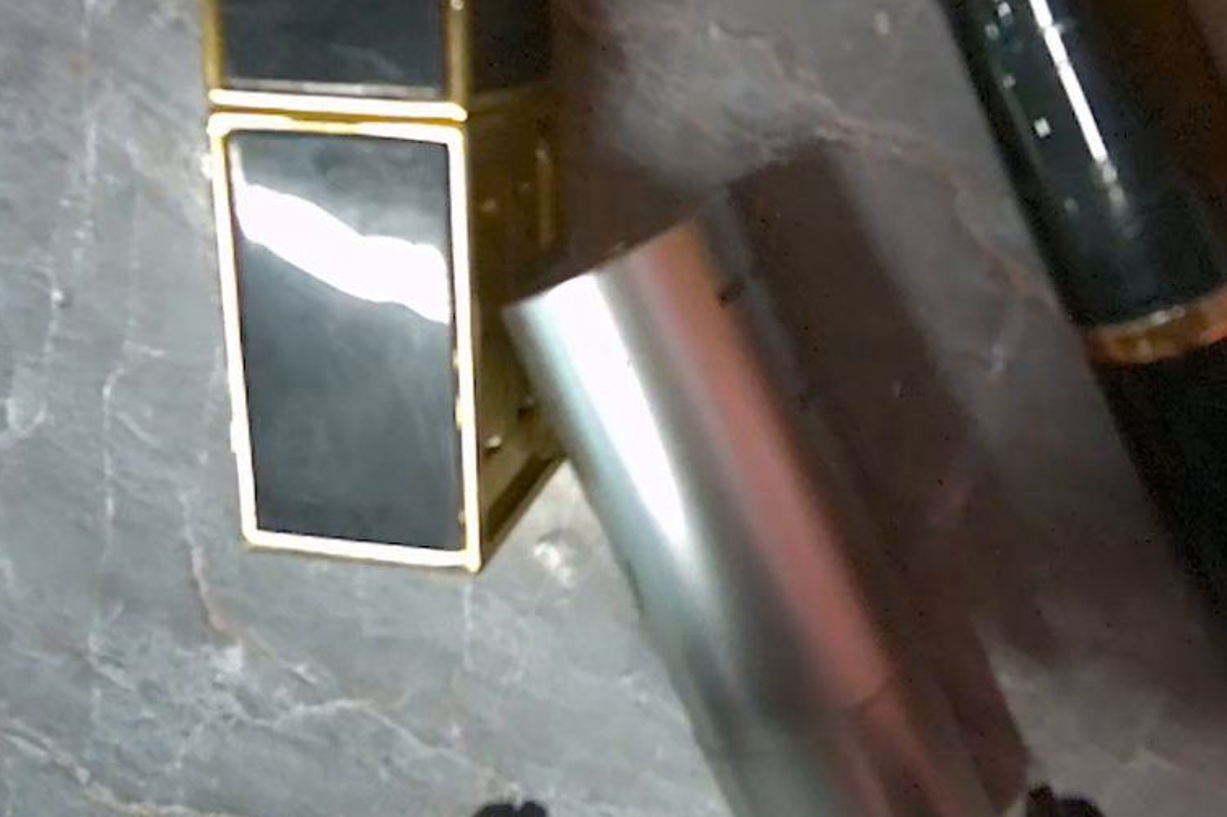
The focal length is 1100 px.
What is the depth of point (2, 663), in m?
0.133
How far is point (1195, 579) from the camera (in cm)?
9.6
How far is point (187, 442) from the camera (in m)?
0.123
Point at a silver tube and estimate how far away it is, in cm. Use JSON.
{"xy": [659, 356], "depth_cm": 9.0}
